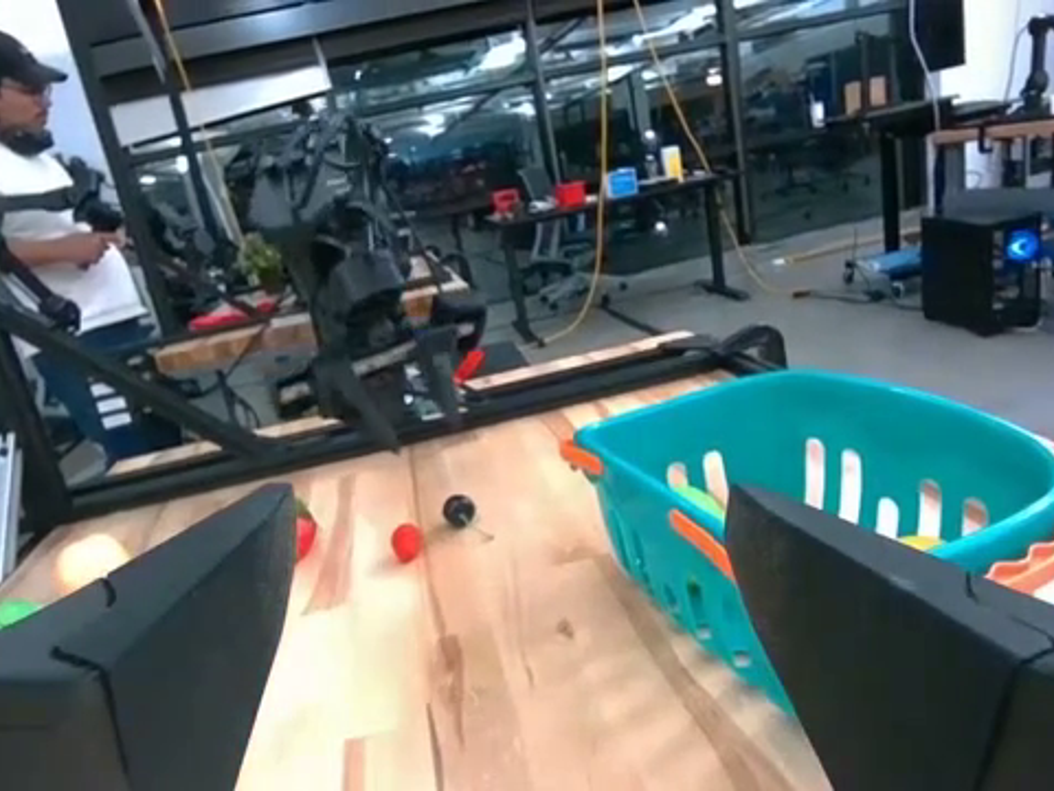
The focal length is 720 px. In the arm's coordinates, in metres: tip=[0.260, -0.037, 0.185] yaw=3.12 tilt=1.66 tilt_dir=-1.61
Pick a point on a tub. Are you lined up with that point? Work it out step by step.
Tub: at (776, 422)
Spot straight below the gripper: below the picture
Offset right in the picture: about 0.165 m
Offset up in the picture: about 0.334 m
Picture right, in the arm's axes = (cos(yaw), sin(yaw)) = (cos(3.12), sin(3.12)) = (-1.000, 0.022)
Picture up, in the arm's axes = (-sin(yaw), cos(yaw)) = (-0.022, -1.000)
Move = offset right * picture right + offset up * picture up = 0.165 * (-1.000, 0.022) + 0.334 * (-0.022, -1.000) = (-0.172, -0.330) m
Target = tip + move = (0.260, -0.037) + (-0.172, -0.330) = (0.088, -0.367) m
Distance to move = sqrt((-0.172)^2 + (-0.330)^2) = 0.372 m
Lined up (within 0.02 m)? 0.372 >= 0.02, so no
